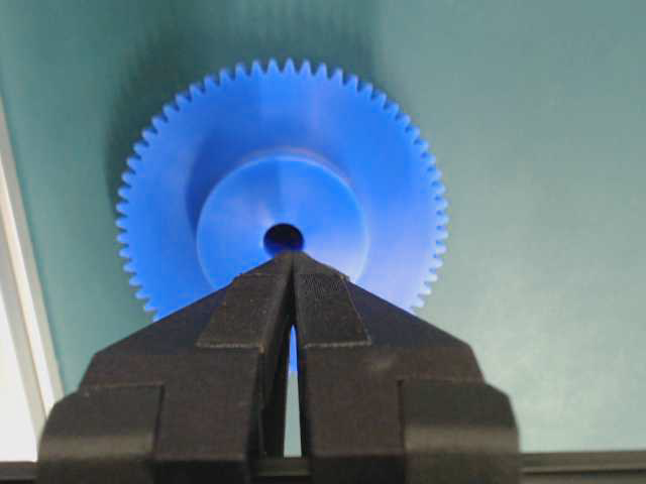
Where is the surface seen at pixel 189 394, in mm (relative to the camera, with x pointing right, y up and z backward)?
(-17, -22, -89)

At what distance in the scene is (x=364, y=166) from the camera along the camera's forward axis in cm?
19.6

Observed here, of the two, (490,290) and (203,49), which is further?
(490,290)

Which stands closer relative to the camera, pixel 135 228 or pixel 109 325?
pixel 135 228

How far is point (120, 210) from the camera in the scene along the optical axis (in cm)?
19.8

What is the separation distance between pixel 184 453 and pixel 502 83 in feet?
0.54

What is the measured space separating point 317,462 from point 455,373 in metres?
0.03

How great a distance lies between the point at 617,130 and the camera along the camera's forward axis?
210mm

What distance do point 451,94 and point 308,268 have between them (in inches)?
3.62

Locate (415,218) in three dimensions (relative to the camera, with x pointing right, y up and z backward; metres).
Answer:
(0.033, 0.006, -0.201)

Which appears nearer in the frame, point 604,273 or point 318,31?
point 318,31

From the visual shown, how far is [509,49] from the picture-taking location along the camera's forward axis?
201 millimetres

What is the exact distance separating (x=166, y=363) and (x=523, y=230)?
158mm

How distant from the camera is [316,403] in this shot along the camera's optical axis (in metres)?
0.09

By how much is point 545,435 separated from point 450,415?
0.616ft

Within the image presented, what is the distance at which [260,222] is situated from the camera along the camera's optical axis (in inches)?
7.52

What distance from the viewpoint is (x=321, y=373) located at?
0.299 feet

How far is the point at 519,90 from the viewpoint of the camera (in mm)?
205

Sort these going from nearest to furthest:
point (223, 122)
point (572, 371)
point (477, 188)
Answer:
point (223, 122), point (477, 188), point (572, 371)

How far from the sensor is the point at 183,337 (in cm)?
10.3

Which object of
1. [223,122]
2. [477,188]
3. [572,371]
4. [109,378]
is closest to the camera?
[109,378]

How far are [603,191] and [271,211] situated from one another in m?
0.11

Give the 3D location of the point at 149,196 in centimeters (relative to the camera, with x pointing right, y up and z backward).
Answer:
(-4.9, 1.3, -19.7)
